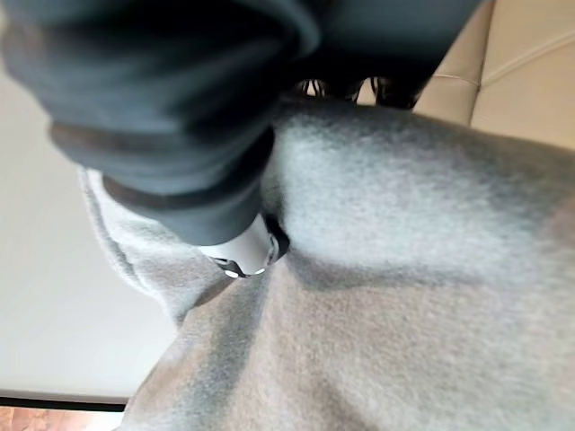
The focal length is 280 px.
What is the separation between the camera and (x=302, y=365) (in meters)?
0.098

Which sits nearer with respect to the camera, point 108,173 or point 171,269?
point 108,173

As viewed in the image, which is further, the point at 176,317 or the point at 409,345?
the point at 176,317

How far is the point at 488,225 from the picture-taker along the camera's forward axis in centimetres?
8.0

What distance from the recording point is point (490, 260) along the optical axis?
84 millimetres

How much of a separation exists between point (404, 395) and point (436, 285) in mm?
36

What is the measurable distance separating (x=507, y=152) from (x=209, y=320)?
109mm

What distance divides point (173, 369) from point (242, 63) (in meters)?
0.108

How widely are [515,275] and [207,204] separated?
89 millimetres

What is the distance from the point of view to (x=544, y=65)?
398mm

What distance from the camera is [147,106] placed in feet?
0.162

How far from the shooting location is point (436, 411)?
86mm

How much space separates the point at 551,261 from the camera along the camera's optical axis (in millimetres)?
78

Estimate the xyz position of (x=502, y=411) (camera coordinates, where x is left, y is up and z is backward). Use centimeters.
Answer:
(-6.4, -5.2, -7.9)

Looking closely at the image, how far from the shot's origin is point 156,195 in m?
0.065

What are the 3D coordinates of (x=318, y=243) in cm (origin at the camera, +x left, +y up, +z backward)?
(-1.5, -0.5, -9.9)

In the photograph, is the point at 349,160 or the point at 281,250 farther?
the point at 281,250
